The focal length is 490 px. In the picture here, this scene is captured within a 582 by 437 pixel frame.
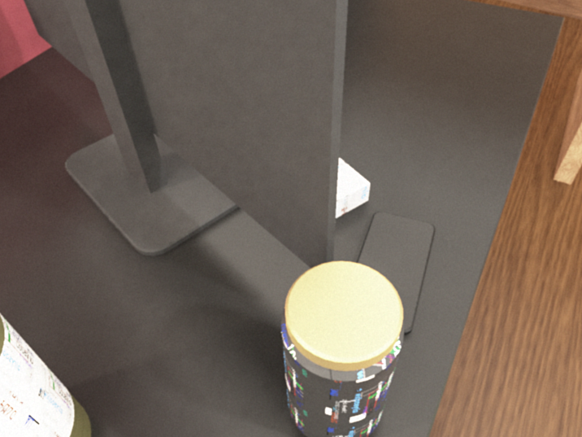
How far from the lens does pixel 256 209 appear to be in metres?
0.433

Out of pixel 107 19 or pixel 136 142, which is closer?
pixel 107 19

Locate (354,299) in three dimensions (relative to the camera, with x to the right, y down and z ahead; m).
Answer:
(0.041, 0.052, 0.311)

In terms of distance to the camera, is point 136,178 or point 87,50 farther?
point 136,178

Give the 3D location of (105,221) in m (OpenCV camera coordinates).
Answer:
(-0.214, 0.004, 0.565)

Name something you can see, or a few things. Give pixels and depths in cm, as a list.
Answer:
- jar [340, 351]: 28.8 cm
- monitor [207, 100]: 39.4 cm

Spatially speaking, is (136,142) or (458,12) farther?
(458,12)

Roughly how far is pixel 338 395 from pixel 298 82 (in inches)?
7.73

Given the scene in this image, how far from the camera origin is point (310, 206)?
0.356m

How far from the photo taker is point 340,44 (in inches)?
9.92

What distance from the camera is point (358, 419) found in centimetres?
34.7

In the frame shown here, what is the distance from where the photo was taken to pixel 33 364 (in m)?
0.325

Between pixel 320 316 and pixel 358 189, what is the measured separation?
26.8 centimetres

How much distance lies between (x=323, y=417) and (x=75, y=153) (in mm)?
475

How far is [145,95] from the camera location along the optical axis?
49.7 centimetres

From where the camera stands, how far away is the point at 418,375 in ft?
1.411

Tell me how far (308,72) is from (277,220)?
0.524ft

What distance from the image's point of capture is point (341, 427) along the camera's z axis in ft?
1.161
